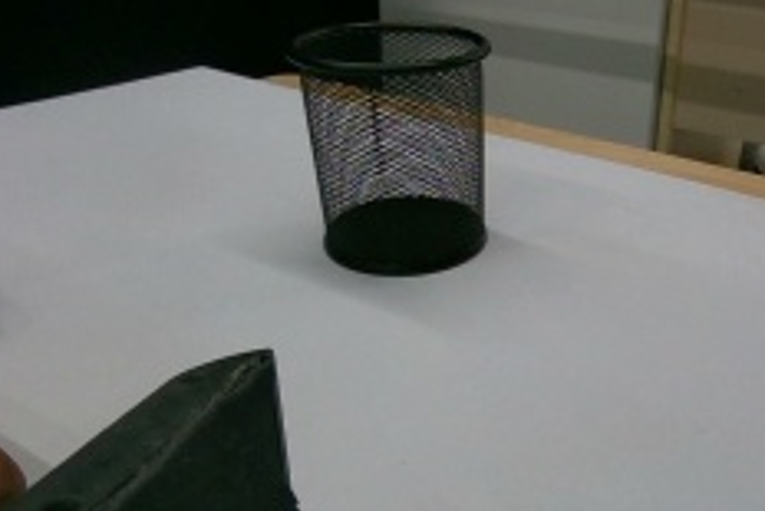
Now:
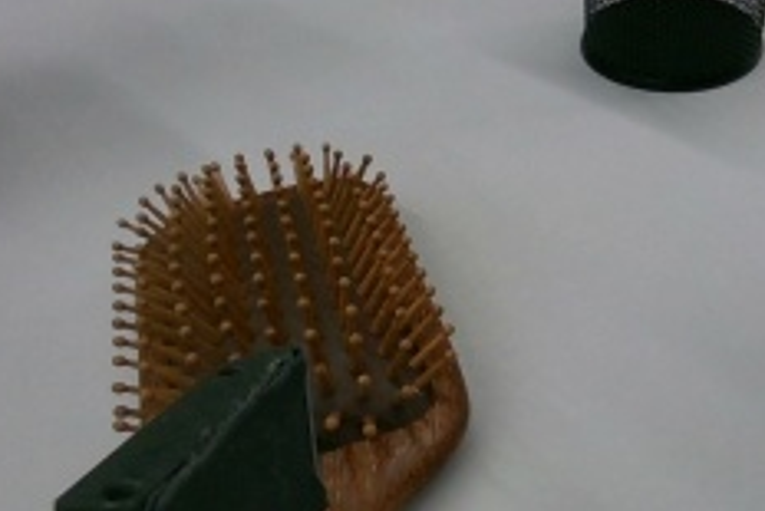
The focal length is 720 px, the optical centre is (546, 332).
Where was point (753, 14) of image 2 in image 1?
[475, 207]
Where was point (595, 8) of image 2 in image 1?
[332, 209]
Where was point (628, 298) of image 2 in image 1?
[336, 458]
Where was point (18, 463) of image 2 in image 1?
out of view
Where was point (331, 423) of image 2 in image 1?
out of view
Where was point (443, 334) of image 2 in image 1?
hidden
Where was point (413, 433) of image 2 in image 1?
out of view
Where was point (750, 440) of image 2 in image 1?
out of view
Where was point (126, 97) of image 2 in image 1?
out of view
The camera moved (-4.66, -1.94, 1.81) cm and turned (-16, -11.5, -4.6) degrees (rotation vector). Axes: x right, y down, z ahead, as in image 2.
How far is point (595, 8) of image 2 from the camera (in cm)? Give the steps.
Match in image 1: (332, 209)
Lens distortion: small
With the camera's turn undone = (332, 209) rotated by (16, 11.5, 4.6) degrees = (490, -18)
Disparity in x = 490 − 595 = -105 px
Pixels from centre = 490 − 546 = -56 px
Depth = (focal length × move right − pixels from centre × move ahead) ÷ disparity = (720 × (-4.66) − (-56) × 1.81) ÷ (-105) = (-3355.2 − (-101.36)) ÷ (-105) = -3253.84 ÷ (-105) = 31.0 cm
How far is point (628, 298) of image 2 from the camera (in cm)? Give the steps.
Match in image 1: (336, 458)
Lens distortion: small
With the camera's turn undone = (336, 458) rotated by (16, 11.5, 4.6) degrees = (487, 243)
Disparity in x = 487 − 628 = -141 px
Pixels from centre = 487 − 546 = -59 px
Depth = (focal length × move right − pixels from centre × move ahead) ÷ disparity = (720 × (-4.66) − (-59) × 1.81) ÷ (-141) = (-3355.2 − (-106.79)) ÷ (-141) = -3248.41 ÷ (-141) = 23.0 cm
